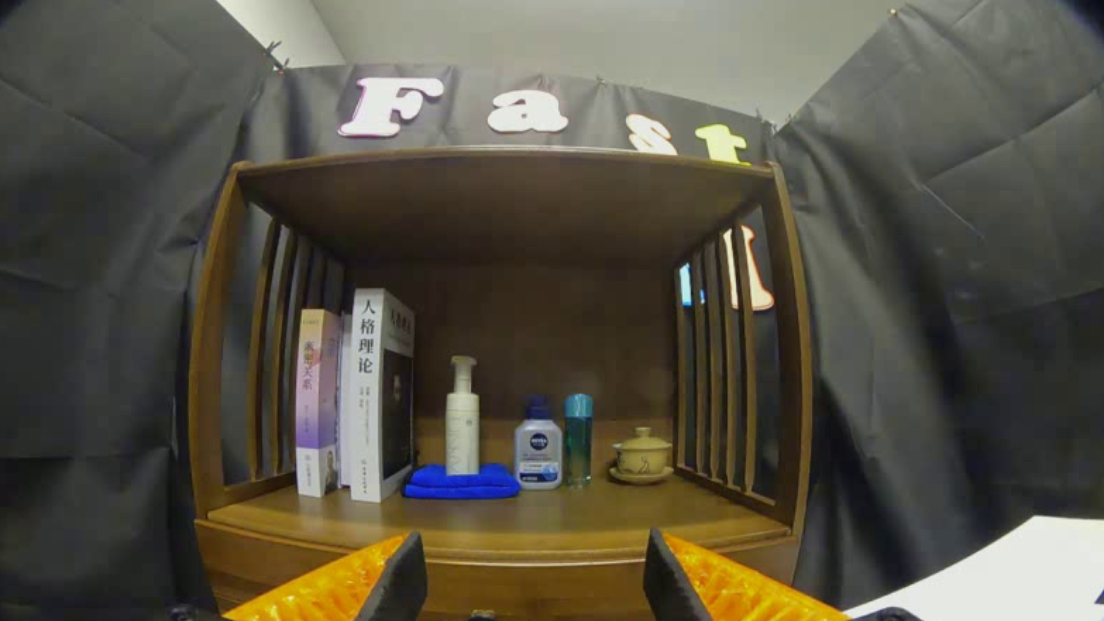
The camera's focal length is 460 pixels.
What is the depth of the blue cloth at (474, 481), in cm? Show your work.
Real span ≈ 12.9 cm
Edges: (406, 481), (516, 481)
Span in pixels = 516 - 406 = 110 px
Distance = focal length * real span / span in pixels = 460 * 12.9 / 110 = 53.9 cm
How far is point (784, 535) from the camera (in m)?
0.339
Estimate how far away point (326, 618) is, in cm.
8.3
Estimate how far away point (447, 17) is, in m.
1.577
